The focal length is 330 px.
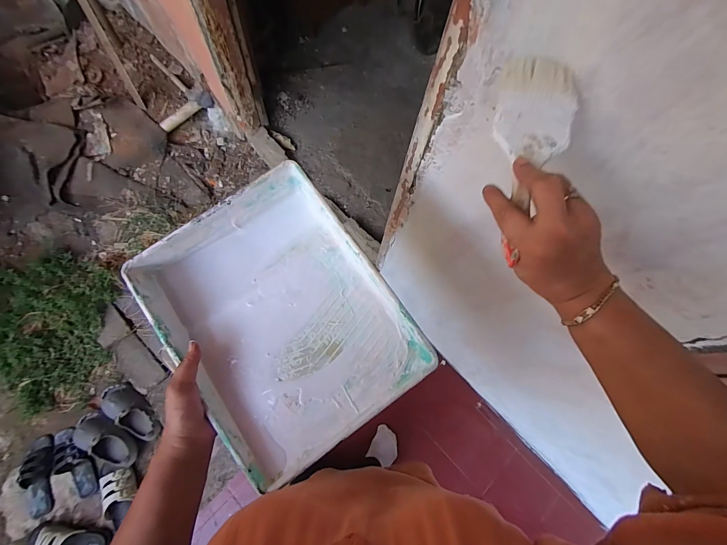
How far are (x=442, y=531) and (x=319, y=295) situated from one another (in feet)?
1.004

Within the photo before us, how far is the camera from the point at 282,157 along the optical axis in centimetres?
131.3

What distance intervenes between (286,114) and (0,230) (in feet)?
3.644

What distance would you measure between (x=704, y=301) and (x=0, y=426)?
1.748 meters

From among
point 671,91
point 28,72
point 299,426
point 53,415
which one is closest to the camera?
point 671,91

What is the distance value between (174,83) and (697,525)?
172.1 centimetres

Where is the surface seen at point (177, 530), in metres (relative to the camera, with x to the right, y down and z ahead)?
(-0.211, 0.292, 0.371)

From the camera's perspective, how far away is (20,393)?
105.6cm

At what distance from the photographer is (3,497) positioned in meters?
0.983

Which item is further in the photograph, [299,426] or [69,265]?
[69,265]

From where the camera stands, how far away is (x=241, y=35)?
0.990m

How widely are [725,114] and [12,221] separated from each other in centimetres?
176.5

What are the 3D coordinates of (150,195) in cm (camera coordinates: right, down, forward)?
(-80.1, -29.1, 123.2)

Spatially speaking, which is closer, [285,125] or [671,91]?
[671,91]

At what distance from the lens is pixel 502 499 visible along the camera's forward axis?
111.5cm

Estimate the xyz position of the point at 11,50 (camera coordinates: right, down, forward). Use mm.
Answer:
(-1234, -779, 1151)

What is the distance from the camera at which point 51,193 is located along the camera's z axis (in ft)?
3.685

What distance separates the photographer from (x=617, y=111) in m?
0.330

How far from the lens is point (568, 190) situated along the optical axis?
28.6 cm

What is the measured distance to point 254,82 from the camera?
44.87 inches

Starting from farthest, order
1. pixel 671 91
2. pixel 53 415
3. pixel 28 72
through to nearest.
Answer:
1. pixel 28 72
2. pixel 53 415
3. pixel 671 91

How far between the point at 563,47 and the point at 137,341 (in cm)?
135.3
